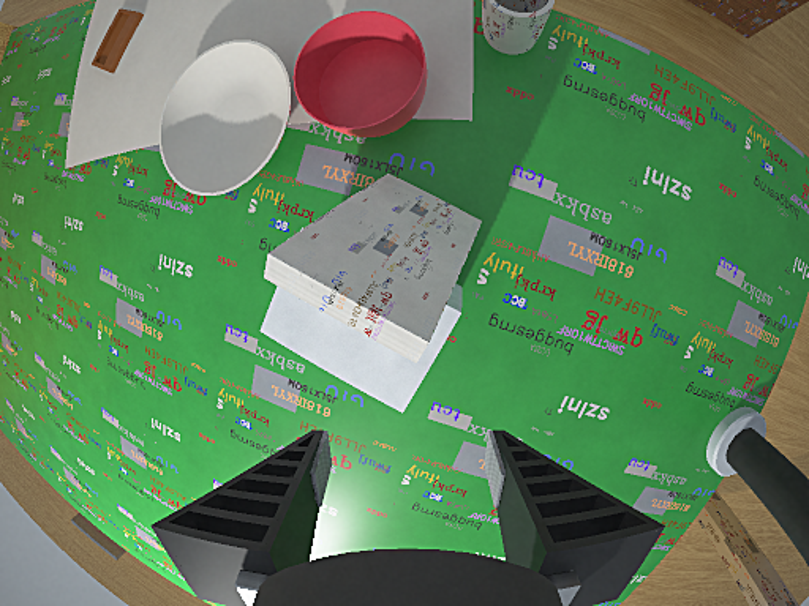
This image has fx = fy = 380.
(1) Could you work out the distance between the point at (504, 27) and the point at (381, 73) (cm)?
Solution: 12
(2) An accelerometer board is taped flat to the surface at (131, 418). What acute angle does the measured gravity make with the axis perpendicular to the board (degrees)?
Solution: 0
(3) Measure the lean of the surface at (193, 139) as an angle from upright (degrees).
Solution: 57
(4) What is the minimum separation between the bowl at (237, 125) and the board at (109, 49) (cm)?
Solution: 19
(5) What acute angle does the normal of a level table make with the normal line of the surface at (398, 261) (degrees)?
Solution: 67
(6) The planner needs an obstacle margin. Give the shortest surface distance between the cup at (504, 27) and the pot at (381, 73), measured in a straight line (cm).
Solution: 6
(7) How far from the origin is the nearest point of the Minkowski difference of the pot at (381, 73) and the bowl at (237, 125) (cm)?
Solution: 1
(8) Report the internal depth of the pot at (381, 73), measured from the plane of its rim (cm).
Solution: 5
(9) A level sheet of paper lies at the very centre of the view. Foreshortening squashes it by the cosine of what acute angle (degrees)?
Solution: 14
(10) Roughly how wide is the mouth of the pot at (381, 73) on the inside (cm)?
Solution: 11
